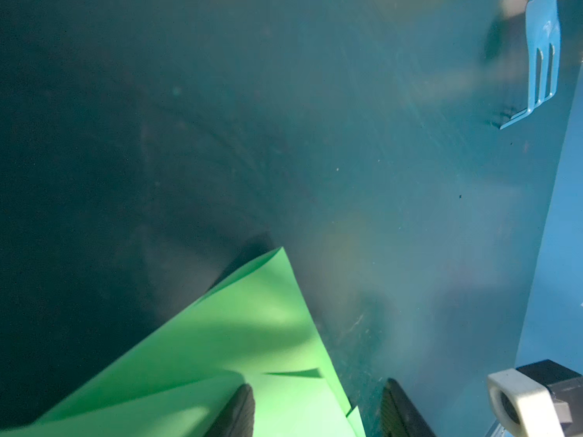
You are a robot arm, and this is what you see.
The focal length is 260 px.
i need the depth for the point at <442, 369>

217 mm

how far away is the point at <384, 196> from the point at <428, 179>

47 mm

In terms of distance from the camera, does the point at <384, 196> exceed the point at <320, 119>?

yes

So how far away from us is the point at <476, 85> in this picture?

181 mm

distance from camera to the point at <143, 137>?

70 mm

